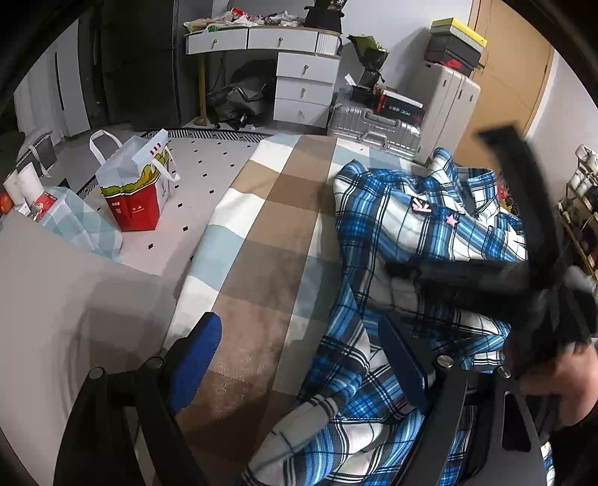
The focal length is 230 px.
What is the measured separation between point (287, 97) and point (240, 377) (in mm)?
1290

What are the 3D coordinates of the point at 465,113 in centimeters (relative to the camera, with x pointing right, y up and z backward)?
(88.1, 74.9, -81.3)

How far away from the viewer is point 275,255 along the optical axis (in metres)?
0.196

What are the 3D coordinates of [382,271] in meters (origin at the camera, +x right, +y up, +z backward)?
(0.064, -0.013, -0.170)

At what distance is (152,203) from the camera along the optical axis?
632mm

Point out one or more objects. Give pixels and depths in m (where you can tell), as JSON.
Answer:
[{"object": "silver suitcase", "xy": [374, 127], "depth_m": 0.889}, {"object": "low table", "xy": [56, 299]}]

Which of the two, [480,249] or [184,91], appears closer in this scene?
[480,249]

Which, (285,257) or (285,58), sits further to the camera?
(285,58)

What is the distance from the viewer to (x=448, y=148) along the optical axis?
39.63 inches

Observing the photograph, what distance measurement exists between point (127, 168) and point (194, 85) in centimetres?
104.7

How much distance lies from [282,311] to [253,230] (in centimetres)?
8.2

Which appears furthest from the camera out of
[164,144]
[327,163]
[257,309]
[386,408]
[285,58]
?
[285,58]

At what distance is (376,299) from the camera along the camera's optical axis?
6.19 inches

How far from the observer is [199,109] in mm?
1262

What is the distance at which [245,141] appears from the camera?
112.4cm

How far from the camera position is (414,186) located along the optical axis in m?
0.271

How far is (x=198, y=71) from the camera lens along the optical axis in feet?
3.394

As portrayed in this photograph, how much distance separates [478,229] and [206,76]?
161.1cm
